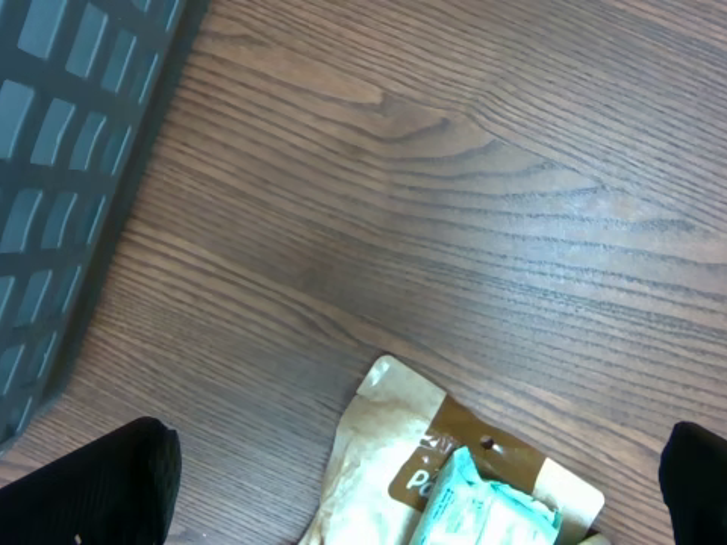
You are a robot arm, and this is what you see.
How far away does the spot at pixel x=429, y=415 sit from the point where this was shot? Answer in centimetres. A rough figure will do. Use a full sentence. The distance between the lens and the spot at pixel x=429, y=415 is 27 cm.
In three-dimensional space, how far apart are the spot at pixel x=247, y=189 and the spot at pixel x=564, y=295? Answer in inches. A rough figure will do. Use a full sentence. As the crow flies, the spot at pixel x=247, y=189 to the spot at pixel x=564, y=295 is 7 in.
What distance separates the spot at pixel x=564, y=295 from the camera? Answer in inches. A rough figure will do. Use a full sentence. Relative to the camera, the spot at pixel x=564, y=295 sits at a depth of 11 in.
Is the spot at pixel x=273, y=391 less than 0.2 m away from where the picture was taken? nope
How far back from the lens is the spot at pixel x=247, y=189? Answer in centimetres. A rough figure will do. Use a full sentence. Measured from the camera, the spot at pixel x=247, y=189 is 29 cm away.
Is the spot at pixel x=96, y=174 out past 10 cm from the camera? yep
